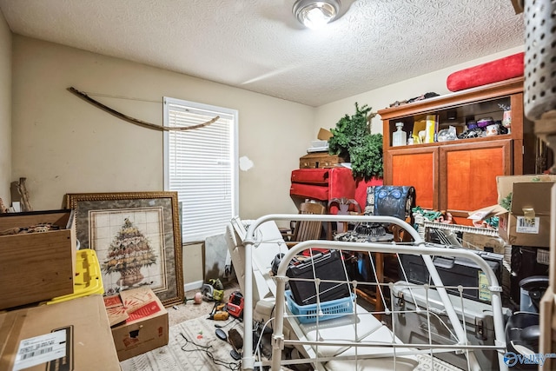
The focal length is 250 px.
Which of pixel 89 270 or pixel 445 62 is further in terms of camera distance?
pixel 445 62

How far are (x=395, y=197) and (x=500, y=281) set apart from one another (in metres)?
0.98

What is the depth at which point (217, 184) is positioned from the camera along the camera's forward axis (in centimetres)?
312

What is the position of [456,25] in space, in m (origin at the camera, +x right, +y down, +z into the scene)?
(1.35, -1.21, 1.85)

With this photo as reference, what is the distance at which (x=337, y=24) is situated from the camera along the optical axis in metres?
1.83

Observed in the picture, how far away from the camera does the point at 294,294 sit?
143 centimetres

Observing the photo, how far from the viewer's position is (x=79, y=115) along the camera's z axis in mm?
2277

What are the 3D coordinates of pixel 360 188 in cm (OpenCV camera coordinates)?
(104, 4, 311)

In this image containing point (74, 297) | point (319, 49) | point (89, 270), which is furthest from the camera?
point (319, 49)

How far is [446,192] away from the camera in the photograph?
2201 mm

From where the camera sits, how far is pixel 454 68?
8.23 feet

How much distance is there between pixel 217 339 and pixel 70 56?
282cm

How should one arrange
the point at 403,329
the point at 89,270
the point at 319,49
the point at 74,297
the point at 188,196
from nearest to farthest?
the point at 74,297 → the point at 89,270 → the point at 403,329 → the point at 319,49 → the point at 188,196

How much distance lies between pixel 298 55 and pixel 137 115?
5.74 ft

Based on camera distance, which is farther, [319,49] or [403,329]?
[319,49]

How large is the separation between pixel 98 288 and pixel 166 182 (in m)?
1.69

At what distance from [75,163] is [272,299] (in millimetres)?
2160

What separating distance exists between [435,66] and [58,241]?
3.32m

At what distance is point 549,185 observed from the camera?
133 centimetres

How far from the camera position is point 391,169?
2.60m

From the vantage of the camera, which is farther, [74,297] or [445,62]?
[445,62]

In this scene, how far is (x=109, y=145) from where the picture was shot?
2.43 metres

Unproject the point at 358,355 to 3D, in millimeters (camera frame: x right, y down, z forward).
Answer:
(305, 646, 930)
